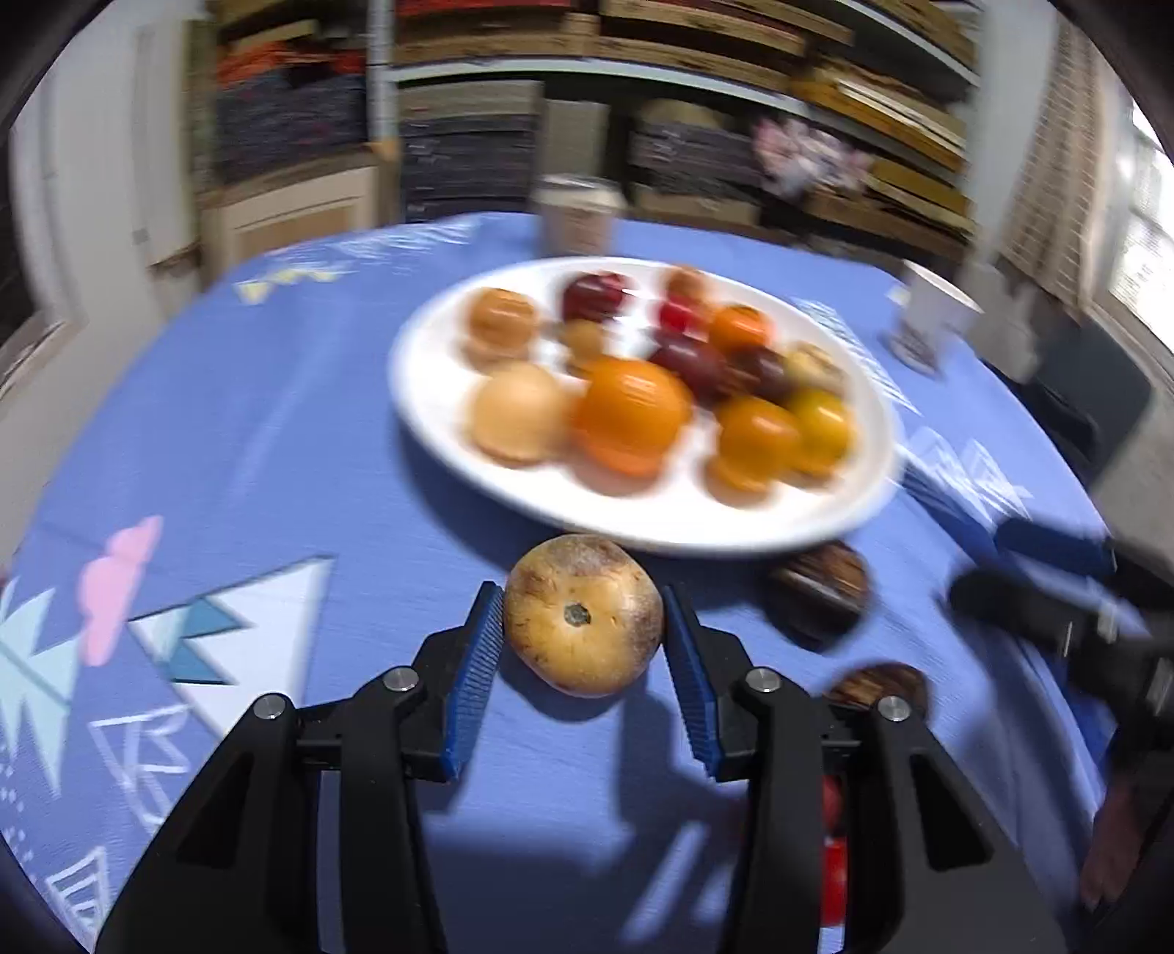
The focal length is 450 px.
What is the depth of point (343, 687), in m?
0.122
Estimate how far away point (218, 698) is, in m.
0.109
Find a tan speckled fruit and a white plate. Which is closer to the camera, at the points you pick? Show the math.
Tan speckled fruit: at (585, 614), depth ≈ 10.6 cm
White plate: at (674, 514), depth ≈ 17.2 cm
Depths: 10.6 < 17.2
Closer: tan speckled fruit
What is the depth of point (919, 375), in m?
0.303
